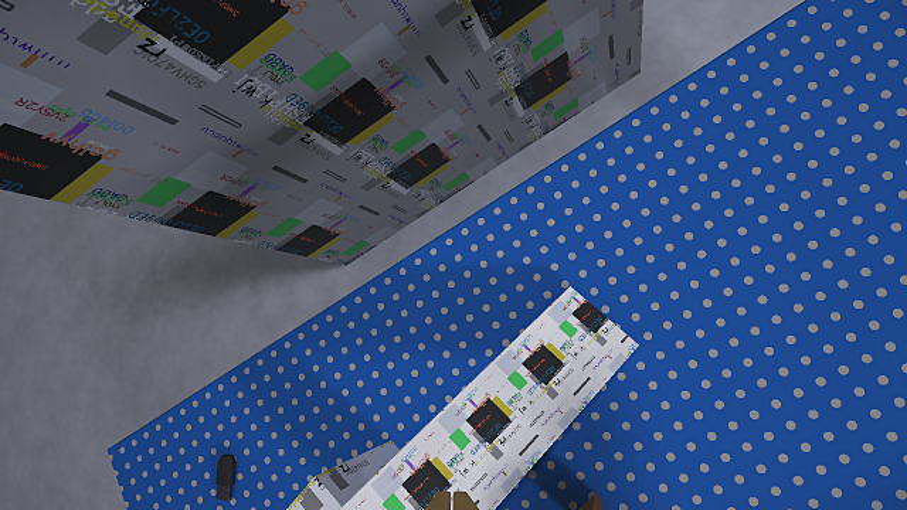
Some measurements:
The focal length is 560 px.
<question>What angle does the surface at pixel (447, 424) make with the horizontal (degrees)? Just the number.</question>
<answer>33</answer>
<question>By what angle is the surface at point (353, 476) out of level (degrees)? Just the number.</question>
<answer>90</answer>
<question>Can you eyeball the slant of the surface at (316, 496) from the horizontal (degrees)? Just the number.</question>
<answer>0</answer>
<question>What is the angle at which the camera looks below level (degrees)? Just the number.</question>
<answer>71</answer>
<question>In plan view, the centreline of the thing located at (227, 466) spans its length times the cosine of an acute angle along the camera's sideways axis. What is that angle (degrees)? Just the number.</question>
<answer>88</answer>
